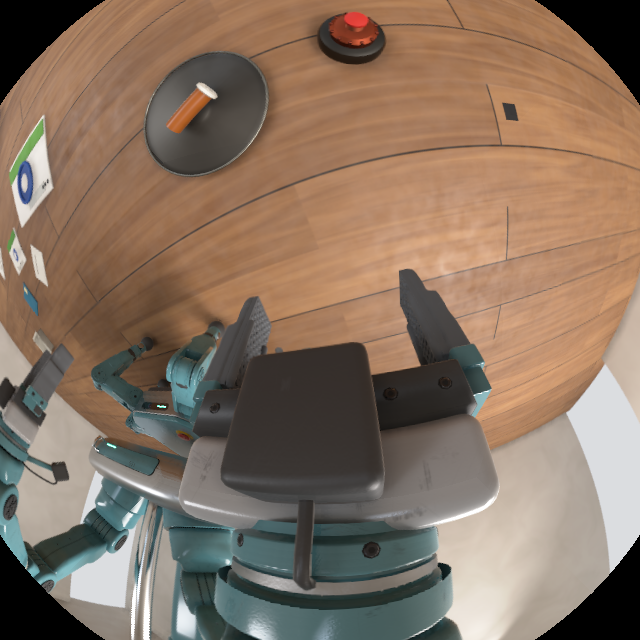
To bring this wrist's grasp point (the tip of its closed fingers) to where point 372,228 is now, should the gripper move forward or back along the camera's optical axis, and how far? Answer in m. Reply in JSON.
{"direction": "forward", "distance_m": 0.263}

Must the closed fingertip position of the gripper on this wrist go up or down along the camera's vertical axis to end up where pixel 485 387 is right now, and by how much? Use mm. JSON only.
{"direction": "down", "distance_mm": 38}

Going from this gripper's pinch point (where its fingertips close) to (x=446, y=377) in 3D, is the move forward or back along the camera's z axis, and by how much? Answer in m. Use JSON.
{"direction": "back", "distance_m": 0.093}

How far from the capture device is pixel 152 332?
0.607 m

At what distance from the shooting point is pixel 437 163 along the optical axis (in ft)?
1.073

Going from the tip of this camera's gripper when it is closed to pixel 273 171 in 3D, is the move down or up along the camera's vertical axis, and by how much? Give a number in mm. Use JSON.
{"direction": "up", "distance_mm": 253}

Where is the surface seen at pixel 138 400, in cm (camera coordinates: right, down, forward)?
(-49.0, 21.8, 46.7)

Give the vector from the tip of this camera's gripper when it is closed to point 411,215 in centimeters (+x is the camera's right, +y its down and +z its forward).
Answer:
(17.1, -19.0, 24.1)

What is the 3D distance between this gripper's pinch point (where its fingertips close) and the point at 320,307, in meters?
0.383

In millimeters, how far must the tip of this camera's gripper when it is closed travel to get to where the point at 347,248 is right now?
322

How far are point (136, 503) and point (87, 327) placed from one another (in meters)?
0.716

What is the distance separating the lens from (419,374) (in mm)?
68

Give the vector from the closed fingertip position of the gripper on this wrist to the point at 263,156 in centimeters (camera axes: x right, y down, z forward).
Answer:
(-10.8, -27.8, 17.8)

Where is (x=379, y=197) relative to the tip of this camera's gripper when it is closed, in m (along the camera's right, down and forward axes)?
(0.103, -0.213, 0.224)

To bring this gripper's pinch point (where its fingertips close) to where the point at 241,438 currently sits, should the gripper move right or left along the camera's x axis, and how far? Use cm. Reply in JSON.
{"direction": "left", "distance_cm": 2.3}

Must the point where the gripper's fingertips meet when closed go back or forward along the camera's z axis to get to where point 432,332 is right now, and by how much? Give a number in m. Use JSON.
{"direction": "back", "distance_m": 0.063}

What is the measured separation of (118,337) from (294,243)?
2.467 feet

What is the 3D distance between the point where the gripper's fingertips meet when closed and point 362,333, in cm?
44.5

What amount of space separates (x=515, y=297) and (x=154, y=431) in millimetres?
1087

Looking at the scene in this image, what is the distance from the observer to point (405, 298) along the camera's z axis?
13.5 centimetres
